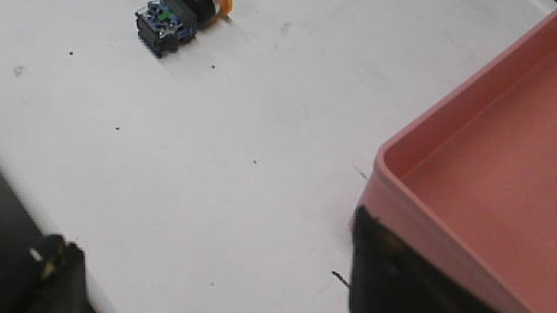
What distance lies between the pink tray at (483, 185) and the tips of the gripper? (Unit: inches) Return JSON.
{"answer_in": 14.9}

